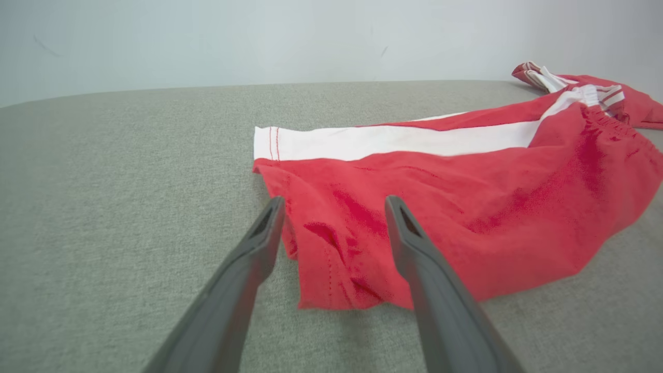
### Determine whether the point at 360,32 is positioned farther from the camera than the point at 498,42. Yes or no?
no

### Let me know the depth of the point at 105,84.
Its depth is about 40.3 cm.

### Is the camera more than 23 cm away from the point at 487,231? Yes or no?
no

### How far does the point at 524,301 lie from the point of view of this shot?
I'd say 13.5 cm.

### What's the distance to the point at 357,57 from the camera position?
I'd say 48.2 cm.

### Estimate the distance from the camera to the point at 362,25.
It's roughly 44.8 cm from the lens.

